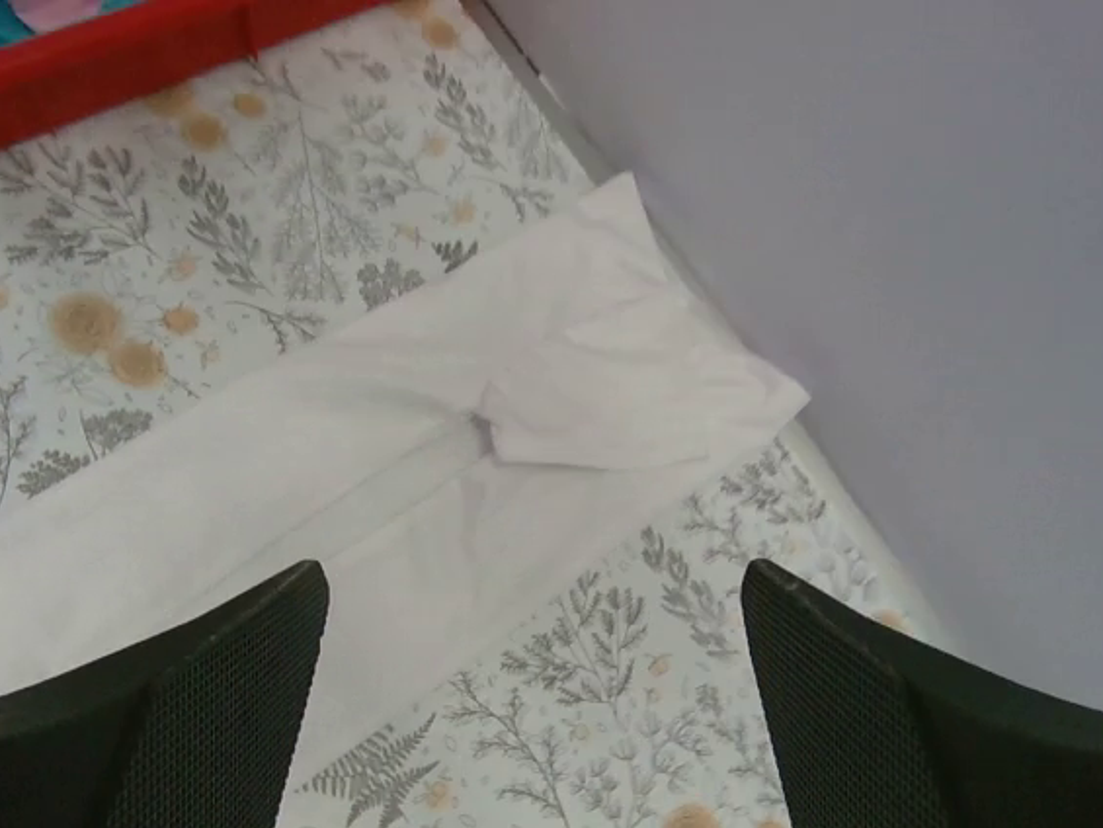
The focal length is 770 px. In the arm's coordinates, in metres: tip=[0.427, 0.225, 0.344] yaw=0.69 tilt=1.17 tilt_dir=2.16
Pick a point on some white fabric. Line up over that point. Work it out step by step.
White fabric: pixel (350, 457)
Going straight down, the gripper lands at: (413, 663)
Error right in the picture ≈ -0.046 m
Error up in the picture ≈ 0.126 m
Picture right, in the arm's axes = (cos(yaw), sin(yaw)) = (cos(0.69), sin(0.69)) = (0.771, 0.637)
Picture up, in the arm's axes = (-sin(yaw), cos(yaw)) = (-0.637, 0.771)
Move = error right · picture right + error up · picture up = -0.046 · (0.771, 0.637) + 0.126 · (-0.637, 0.771) = (-0.116, 0.068) m
Goal = tip + move = (0.427, 0.225) + (-0.116, 0.068) = (0.311, 0.293) m
Length of the move = √((-0.116)² + 0.068²) = 0.134 m
Lined up to begin with (within 0.02 m)? 0.134 ≥ 0.02, so no
